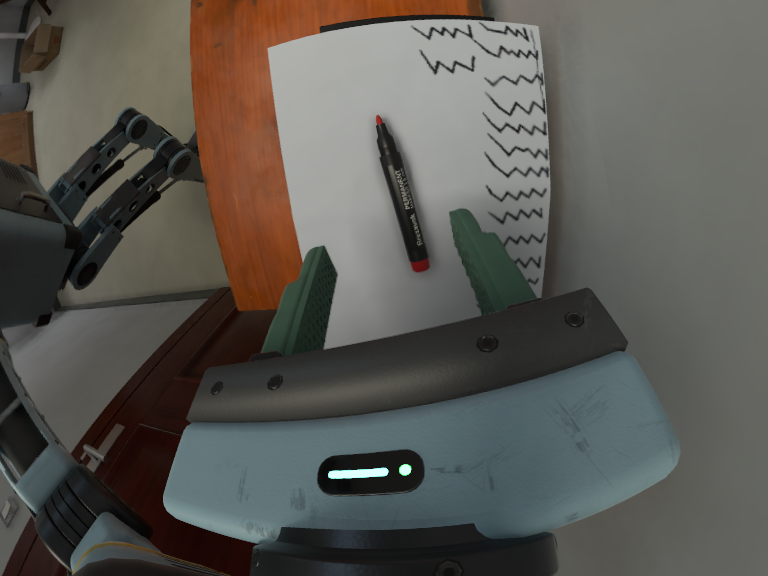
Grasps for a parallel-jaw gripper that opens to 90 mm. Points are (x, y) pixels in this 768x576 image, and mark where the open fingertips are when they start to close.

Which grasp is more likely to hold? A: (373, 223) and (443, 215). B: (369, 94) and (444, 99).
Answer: A

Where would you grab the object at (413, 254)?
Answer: [[376, 201], [426, 187]]

